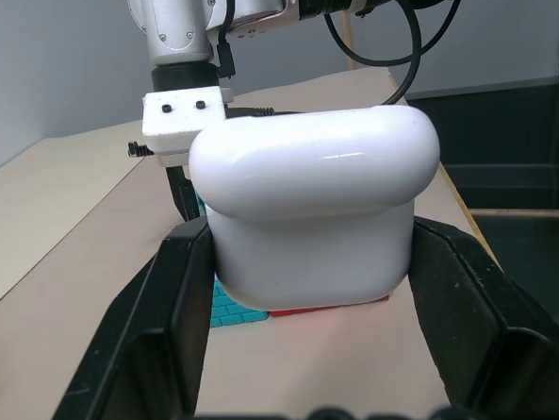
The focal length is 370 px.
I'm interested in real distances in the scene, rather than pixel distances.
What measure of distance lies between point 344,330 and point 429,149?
0.148 metres

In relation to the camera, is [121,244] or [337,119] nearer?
[337,119]

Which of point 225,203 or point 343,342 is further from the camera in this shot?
point 343,342

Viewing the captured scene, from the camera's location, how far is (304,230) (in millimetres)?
85

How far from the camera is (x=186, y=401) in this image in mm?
70

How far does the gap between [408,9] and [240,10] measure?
0.409 feet

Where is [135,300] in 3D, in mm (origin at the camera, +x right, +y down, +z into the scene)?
(-26, 16, 66)

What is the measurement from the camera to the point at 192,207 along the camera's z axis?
290 mm

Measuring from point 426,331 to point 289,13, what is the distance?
0.258m

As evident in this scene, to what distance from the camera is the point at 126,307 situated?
0.213 ft

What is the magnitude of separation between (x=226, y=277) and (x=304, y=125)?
4.3 centimetres

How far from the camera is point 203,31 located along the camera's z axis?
0.826ft

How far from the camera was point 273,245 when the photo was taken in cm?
8.6

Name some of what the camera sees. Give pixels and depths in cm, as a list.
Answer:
- white case [314,206]: 7.5 cm

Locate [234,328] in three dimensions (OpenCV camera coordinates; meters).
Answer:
(-0.027, 0.071, 0.222)

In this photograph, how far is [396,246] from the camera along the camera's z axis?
86 millimetres

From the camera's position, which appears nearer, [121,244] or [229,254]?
[229,254]

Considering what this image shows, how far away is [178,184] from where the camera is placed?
0.282m
